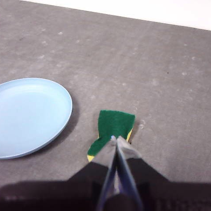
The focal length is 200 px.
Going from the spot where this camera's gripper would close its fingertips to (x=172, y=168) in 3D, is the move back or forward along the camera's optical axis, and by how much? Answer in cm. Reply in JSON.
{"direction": "forward", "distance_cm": 19.1}

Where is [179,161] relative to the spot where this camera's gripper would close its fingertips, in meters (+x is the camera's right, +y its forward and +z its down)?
(0.118, 0.199, 0.070)

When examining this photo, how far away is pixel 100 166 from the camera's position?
3.59 inches

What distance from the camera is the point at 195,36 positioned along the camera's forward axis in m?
0.630

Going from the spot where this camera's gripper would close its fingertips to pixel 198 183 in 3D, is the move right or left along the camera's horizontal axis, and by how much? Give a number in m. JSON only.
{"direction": "right", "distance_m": 0.020}

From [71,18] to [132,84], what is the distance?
1.372 ft

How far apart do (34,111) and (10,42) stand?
1.045 ft

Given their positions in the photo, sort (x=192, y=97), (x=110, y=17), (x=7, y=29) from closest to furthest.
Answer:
(x=192, y=97) < (x=7, y=29) < (x=110, y=17)

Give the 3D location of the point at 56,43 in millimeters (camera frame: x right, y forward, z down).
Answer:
(-148, 612, -187)

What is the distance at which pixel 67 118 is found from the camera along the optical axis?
1.280 ft

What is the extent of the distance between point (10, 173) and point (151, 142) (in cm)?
24.5

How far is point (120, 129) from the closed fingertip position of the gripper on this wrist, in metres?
0.210

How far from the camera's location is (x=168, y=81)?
0.477m

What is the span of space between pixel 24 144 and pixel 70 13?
22.99 inches

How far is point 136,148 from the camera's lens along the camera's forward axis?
354mm

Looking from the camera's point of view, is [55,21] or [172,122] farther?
[55,21]

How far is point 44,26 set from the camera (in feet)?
2.268

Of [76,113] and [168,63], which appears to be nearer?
[76,113]

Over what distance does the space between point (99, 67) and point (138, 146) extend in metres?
0.255

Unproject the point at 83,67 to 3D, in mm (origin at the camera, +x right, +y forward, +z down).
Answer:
(-57, 528, -102)

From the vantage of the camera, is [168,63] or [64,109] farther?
[168,63]

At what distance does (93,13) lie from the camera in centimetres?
77.0

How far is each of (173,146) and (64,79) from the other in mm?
298

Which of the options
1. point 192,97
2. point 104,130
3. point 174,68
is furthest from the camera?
point 174,68

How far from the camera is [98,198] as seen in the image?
0.070 m

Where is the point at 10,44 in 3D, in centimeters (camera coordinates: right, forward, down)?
(-28.4, 61.0, -18.2)

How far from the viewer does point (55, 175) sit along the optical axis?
32.6cm
